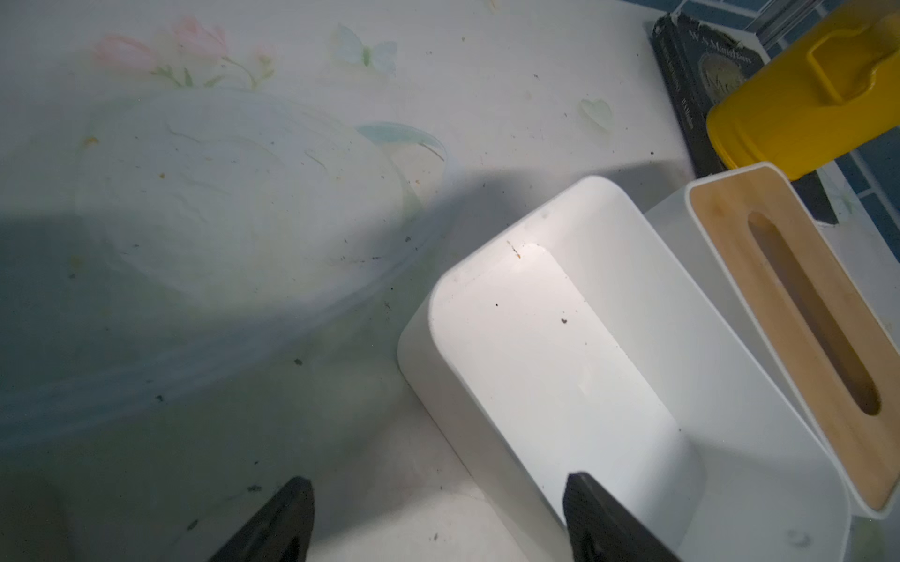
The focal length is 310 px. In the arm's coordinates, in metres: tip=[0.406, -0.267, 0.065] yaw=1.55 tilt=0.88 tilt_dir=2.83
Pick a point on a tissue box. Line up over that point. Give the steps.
Tissue box: at (771, 305)
Going straight down, the gripper lands at: (401, 463)
Gap right in the picture ≈ 0.184 m
Gap up in the picture ≈ 0.071 m
Picture right, in the arm's axes = (cos(yaw), sin(yaw)) = (cos(1.55), sin(1.55)) = (0.021, 1.000)
Picture up, in the arm's axes = (-sin(yaw), cos(yaw)) = (-1.000, 0.021)
Move = gap right × picture right + gap up × picture up = 0.184 × (0.021, 1.000) + 0.071 × (-1.000, 0.021) = (-0.067, 0.185) m
Goal = tip + move = (0.406, -0.267) + (-0.067, 0.185) = (0.339, -0.082) m
Distance to move = √((-0.067)² + 0.185²) = 0.197 m
Lined up before moving (within 0.02 m)? 0.197 ≥ 0.02, so no
